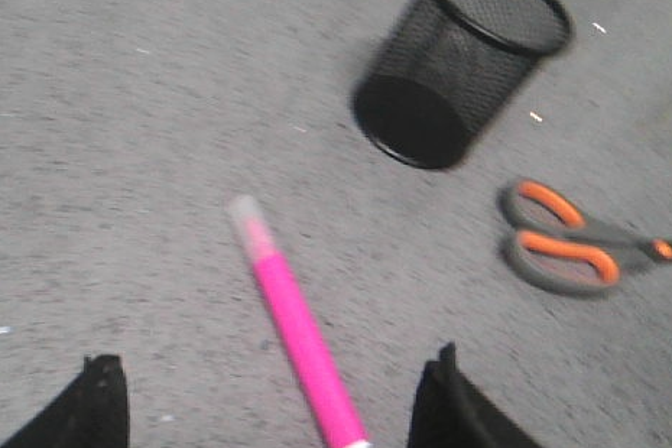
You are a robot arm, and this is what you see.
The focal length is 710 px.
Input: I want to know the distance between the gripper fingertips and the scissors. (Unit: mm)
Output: 319 mm
